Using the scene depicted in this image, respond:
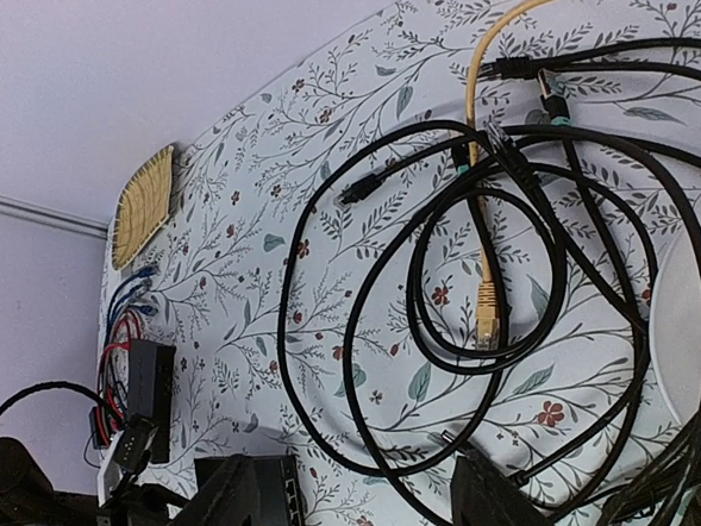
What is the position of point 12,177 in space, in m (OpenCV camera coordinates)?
(-0.639, -0.162, 0.571)

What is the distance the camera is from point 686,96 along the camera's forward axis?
0.579 feet

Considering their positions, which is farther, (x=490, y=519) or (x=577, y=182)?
(x=577, y=182)

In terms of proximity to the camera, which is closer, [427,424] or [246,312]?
[427,424]

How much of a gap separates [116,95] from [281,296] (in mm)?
362

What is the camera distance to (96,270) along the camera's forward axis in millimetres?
793

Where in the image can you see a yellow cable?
(471, 102)

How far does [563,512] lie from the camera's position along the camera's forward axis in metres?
0.177

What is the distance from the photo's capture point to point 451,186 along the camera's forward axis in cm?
25.3

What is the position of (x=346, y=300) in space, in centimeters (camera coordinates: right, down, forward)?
(-0.3, 2.9, 31.7)

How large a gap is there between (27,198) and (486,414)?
89.3cm

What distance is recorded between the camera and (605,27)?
0.706ft

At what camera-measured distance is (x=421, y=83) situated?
0.311m

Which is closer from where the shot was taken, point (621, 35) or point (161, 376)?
point (621, 35)

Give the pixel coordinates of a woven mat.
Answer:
(144, 207)

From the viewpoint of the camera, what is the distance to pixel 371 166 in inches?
12.94

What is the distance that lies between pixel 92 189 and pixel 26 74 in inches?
13.14

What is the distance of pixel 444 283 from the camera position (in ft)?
0.877

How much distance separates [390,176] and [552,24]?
0.585 feet
